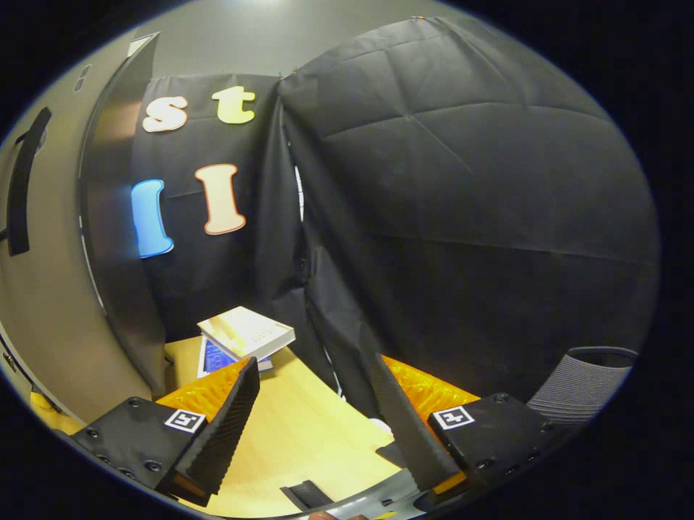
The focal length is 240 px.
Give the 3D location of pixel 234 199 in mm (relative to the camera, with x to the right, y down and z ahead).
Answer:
(-432, -274, 797)

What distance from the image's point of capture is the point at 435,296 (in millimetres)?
559

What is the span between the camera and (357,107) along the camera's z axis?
0.566 metres

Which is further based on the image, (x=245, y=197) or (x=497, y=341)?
(x=245, y=197)

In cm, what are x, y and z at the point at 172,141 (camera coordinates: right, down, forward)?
(-63.1, -52.5, 56.9)

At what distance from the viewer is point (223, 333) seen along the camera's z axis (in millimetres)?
526

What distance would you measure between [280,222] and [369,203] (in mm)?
422

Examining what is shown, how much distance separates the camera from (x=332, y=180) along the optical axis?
750 millimetres

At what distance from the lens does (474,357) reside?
1.609ft

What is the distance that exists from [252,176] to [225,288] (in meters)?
0.535

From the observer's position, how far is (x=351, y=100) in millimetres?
573

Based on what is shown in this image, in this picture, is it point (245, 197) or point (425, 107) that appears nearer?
point (425, 107)

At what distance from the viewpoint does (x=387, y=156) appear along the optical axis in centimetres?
55.6

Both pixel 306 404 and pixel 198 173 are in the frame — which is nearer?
pixel 306 404

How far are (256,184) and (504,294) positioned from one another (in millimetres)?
958

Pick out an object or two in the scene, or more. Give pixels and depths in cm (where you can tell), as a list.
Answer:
- long black handle [23,191]
- white flat box [246,332]: 53.0 cm
- light wooden bench [298,433]: 31.5 cm
- open cabinet door [60,289]

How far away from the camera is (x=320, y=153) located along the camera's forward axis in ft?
2.450

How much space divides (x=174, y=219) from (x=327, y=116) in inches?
26.64
